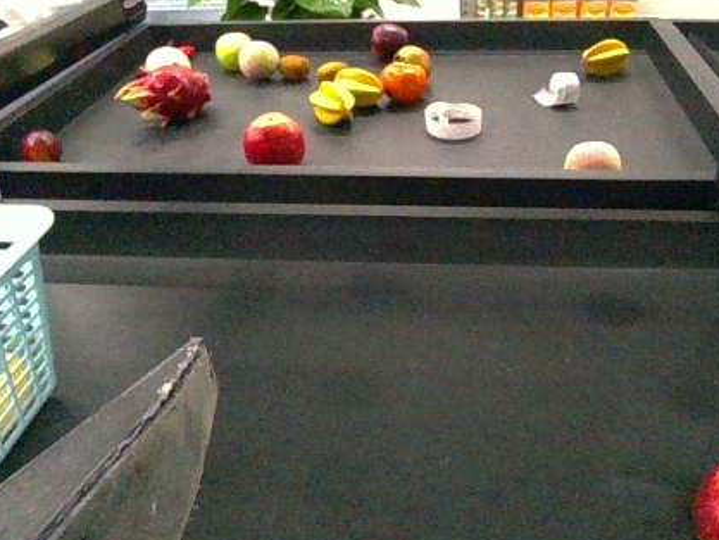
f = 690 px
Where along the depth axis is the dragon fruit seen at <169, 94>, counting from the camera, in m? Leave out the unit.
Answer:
1.144
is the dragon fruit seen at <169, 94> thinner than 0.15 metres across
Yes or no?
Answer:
yes
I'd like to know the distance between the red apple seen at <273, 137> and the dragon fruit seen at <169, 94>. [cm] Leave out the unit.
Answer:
25.8
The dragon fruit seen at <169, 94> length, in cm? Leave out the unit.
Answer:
13.8
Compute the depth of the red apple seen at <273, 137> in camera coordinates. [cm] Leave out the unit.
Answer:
100.9
